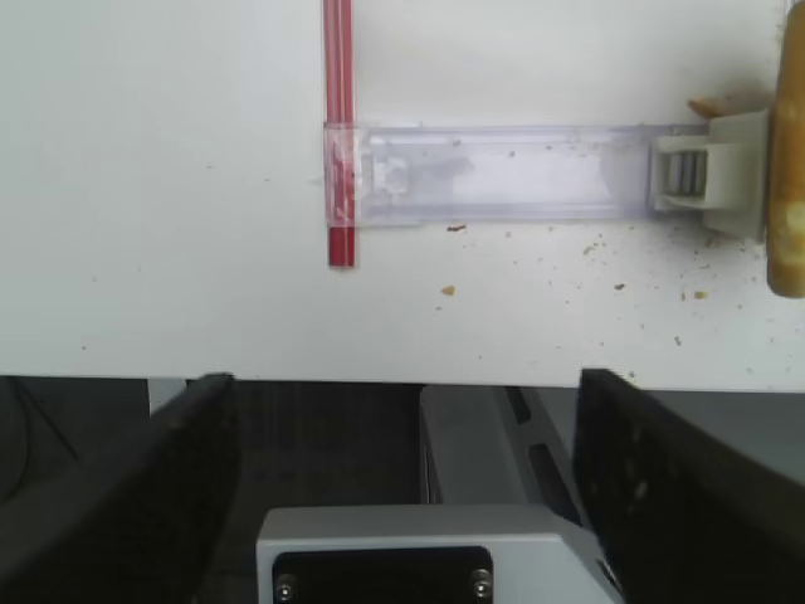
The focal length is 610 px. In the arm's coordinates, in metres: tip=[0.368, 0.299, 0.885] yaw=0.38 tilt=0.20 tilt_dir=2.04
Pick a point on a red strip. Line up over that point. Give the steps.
Red strip: pixel (342, 25)
Where the gripper would land: (408, 289)
Error right in the image: about -0.024 m
Error up in the image: about 0.099 m
Image right, in the arm's axes = (cos(yaw), sin(yaw)) = (cos(0.38), sin(0.38)) = (0.929, 0.371)
Image up, in the arm's axes = (-sin(yaw), cos(yaw)) = (-0.371, 0.929)
Move = error right * image right + error up * image up = -0.024 * (0.929, 0.371) + 0.099 * (-0.371, 0.929) = (-0.059, 0.083) m
Goal = tip + move = (0.368, 0.299) + (-0.059, 0.083) = (0.309, 0.382) m
Length of the move = sqrt((-0.059)^2 + 0.083^2) = 0.102 m
Lined up before the move (within 0.02 m)? 0.102 >= 0.02, so no
